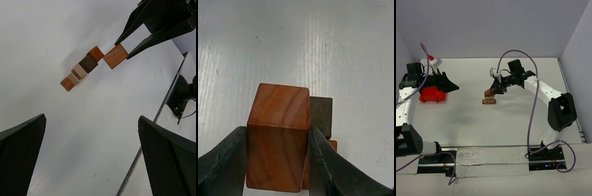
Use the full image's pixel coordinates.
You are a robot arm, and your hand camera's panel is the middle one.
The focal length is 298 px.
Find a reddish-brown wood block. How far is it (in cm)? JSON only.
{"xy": [278, 137], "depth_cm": 14.1}
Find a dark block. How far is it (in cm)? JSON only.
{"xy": [323, 116], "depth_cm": 22.1}
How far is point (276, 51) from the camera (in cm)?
33.8
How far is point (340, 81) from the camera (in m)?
0.331
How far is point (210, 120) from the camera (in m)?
0.316
